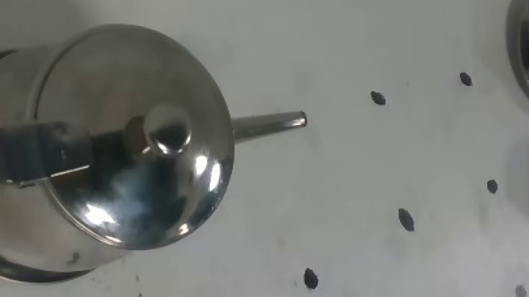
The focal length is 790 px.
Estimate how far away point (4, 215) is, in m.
0.258
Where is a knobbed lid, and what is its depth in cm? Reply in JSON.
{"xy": [149, 104], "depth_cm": 24.7}
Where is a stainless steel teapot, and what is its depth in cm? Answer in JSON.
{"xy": [111, 129], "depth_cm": 23.9}
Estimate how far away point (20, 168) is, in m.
0.218
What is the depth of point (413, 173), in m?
0.484
